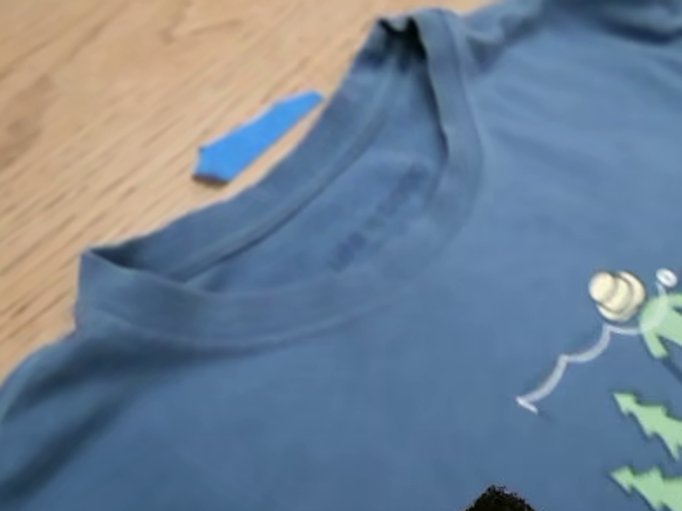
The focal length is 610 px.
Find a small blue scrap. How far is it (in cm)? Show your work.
Position in the image: (241, 145)
Edge pixels: (194, 176), (321, 100)
Size in pixels = √((321 - 194)² + (176 - 100)²) = 148 px
Real size ≈ 6.6 cm
Depth = focal length · real size / size in pixels = 610 · 6.6 / 148 = 27.2 cm
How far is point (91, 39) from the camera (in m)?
0.280
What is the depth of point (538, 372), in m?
0.215
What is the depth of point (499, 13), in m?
0.292
